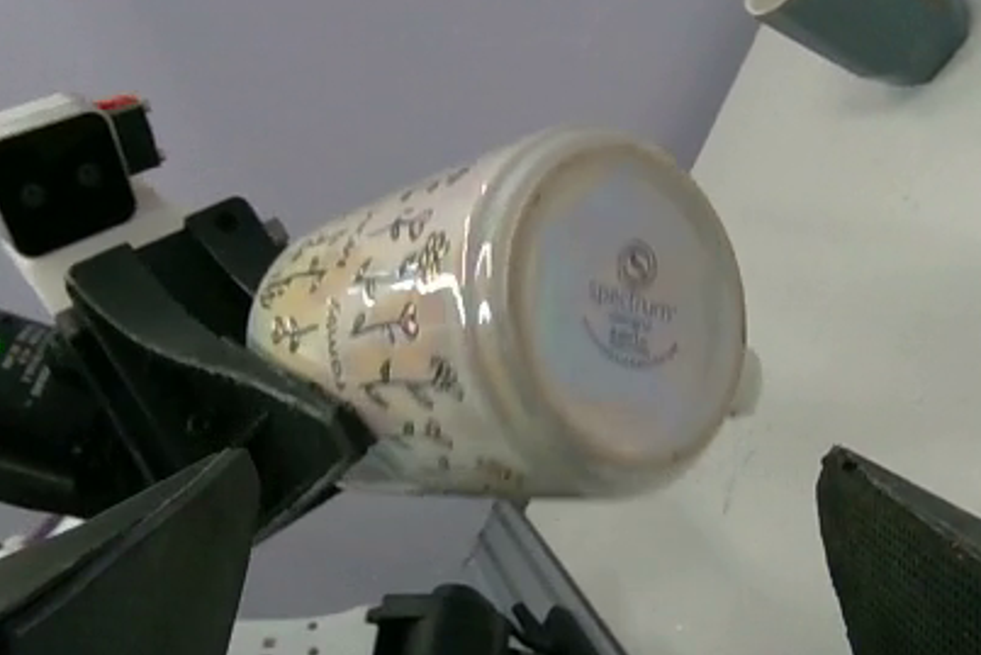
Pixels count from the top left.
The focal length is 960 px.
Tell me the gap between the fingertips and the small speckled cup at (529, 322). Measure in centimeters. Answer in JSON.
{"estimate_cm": 4.2}
